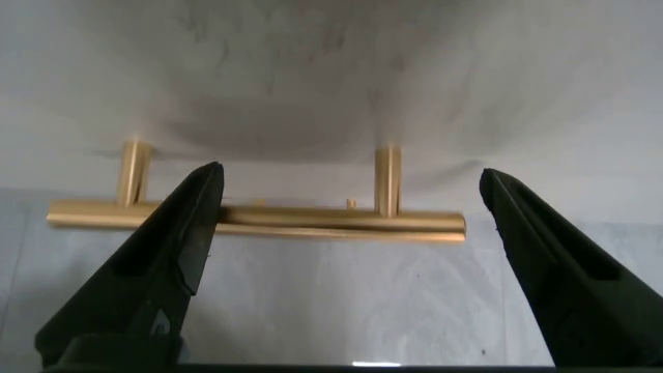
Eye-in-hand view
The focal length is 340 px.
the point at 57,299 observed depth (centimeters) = 52.7
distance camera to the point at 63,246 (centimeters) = 54.0
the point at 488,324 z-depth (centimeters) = 51.3
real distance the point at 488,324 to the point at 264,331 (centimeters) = 34.0
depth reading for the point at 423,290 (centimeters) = 52.2
